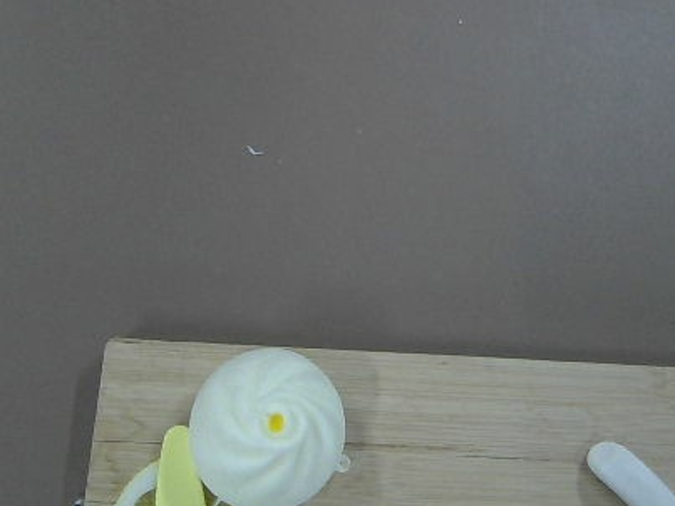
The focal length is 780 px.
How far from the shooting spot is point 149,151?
0.36 metres

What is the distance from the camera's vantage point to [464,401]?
0.34m

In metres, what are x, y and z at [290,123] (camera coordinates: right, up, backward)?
(-0.023, 0.063, -0.375)

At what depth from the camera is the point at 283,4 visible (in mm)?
391

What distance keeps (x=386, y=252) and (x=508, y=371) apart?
0.08 meters

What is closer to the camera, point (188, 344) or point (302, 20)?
point (188, 344)

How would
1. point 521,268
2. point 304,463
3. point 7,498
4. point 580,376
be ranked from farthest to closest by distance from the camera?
point 521,268 → point 580,376 → point 7,498 → point 304,463

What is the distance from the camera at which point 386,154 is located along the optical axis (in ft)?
1.24

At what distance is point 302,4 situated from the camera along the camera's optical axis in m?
0.39

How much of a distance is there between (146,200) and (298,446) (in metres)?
0.14

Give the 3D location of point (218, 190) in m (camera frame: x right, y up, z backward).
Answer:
(-0.055, 0.029, -0.361)

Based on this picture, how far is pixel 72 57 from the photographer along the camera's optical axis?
369 mm

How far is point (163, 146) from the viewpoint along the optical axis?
0.36 metres

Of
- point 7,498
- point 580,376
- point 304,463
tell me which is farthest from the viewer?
point 580,376

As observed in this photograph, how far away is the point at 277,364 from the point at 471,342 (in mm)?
103

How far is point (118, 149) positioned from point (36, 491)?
150 millimetres

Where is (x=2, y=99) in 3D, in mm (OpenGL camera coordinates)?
(-155, 71, -359)

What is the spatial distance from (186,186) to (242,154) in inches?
1.18

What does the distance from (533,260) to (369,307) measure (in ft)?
0.27

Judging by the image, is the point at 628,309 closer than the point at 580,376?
No

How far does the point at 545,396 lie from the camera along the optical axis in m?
0.34

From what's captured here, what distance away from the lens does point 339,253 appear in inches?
14.20

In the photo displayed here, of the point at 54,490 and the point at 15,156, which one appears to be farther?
the point at 15,156
